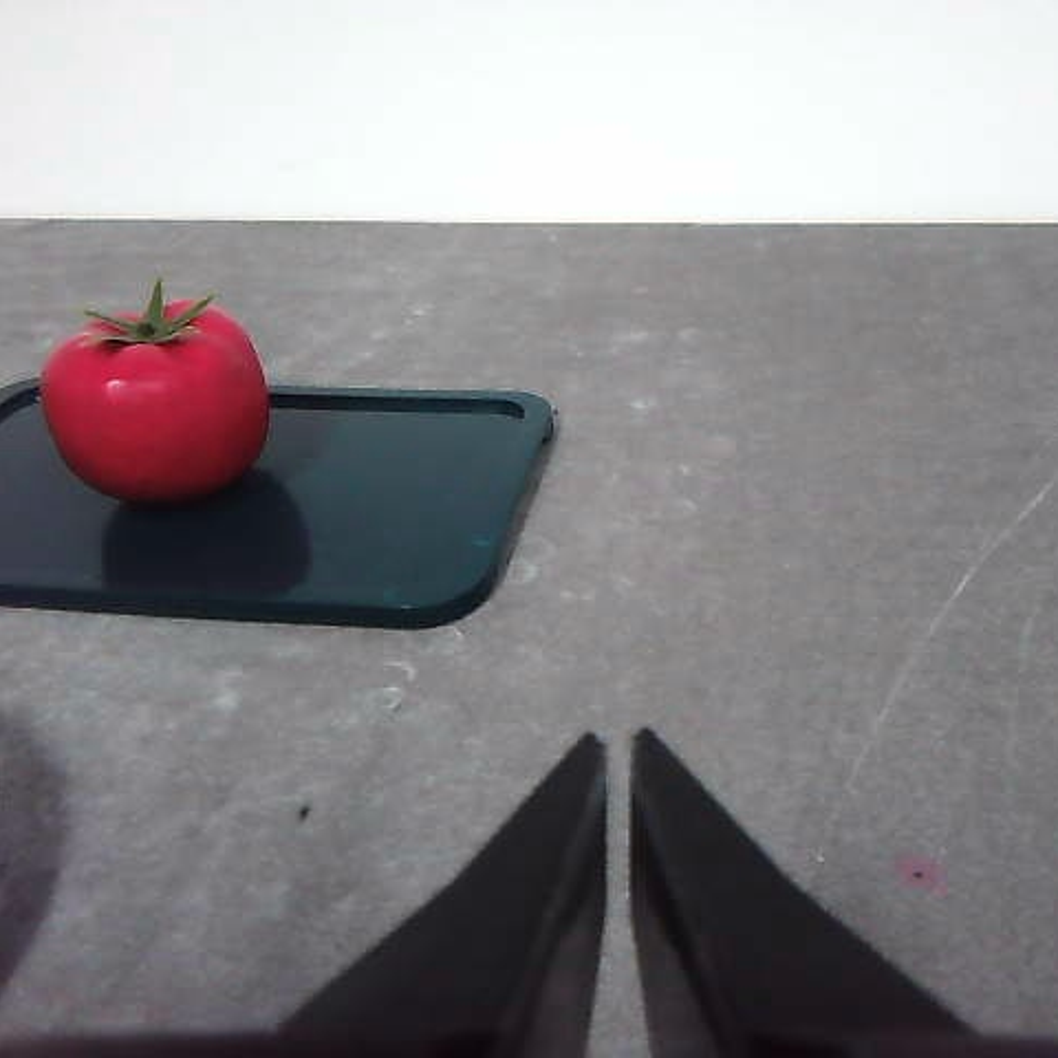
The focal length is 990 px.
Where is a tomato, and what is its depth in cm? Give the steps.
Pixel: (157, 408)
Opposite edges: (117, 313), (199, 494)
Span in the image = √((199 − 117)² + (494 − 313)²) = 199 px
Actual span ≈ 7.5 cm
Depth = focal length × actual span ÷ span in the image = 990 × 7.5 ÷ 199 = 37.3 cm
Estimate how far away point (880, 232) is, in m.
0.65
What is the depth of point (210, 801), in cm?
27.1
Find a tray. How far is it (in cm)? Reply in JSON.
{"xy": [375, 521], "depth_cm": 37.8}
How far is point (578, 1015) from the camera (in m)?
0.10
